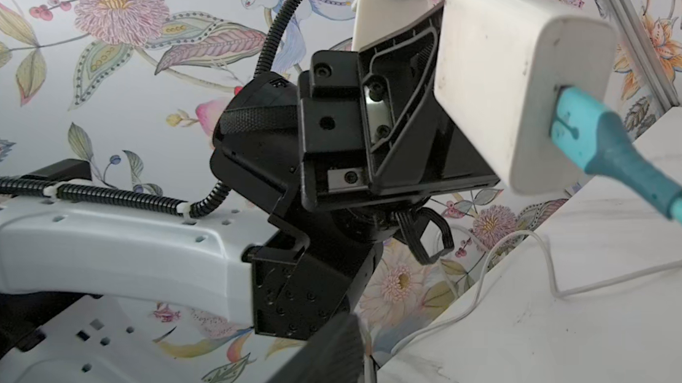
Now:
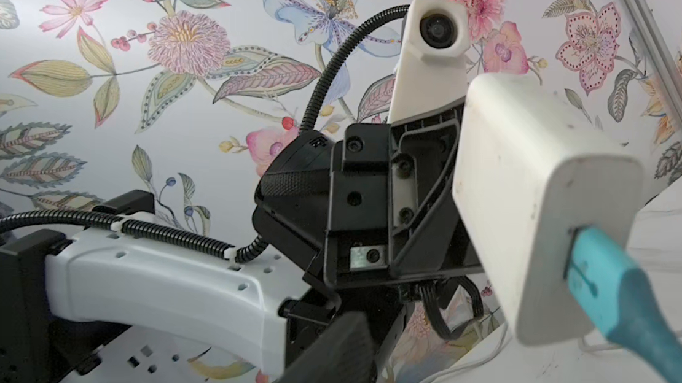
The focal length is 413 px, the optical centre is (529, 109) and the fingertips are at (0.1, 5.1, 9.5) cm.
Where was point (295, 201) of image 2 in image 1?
[258, 139]
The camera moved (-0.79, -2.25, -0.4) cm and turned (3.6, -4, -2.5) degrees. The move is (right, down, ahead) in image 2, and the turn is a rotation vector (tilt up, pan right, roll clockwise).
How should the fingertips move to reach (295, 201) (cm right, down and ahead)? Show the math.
Match in image 1: (258, 139)
Lens distortion: small, but non-square pixels can throw off triangulation
Depth by eye ≈ 23.4 cm
Right of the camera ≈ -13.3 cm
Down from the camera ≈ 4.9 cm
From the fingertips = (right, down, depth) - fingertips = (-13.3, 4.9, 23.4) - (0.1, 5.1, 9.5) = (-13.4, -0.2, 13.9) cm
Is that point where the fingertips would close? no
